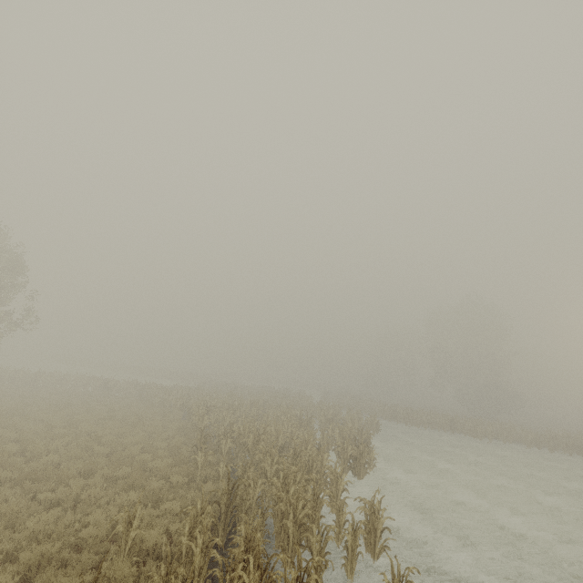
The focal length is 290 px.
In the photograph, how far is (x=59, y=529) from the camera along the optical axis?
6.95m

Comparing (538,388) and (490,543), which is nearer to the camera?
(490,543)

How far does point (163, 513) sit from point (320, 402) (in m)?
24.6

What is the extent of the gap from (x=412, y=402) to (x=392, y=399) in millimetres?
4386

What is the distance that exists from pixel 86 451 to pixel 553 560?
1847cm

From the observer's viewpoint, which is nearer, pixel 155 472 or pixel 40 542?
pixel 40 542

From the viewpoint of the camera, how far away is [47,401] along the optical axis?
22.3m

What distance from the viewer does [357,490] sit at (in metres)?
13.3

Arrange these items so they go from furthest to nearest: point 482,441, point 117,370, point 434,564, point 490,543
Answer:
point 117,370 > point 482,441 > point 490,543 > point 434,564

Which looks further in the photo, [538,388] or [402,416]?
[538,388]

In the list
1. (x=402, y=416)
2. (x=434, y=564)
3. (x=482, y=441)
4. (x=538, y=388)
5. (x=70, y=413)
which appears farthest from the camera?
(x=538, y=388)

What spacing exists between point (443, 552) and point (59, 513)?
1147 centimetres

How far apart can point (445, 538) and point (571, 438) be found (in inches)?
1015

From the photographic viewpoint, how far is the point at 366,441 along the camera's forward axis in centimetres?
1834

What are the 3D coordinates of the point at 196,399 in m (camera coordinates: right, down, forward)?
(-8.02, 9.10, 24.56)

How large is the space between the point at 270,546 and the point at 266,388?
34312 millimetres

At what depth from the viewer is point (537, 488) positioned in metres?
16.7

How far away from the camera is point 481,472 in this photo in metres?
18.6

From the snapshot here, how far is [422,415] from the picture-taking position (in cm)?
3222
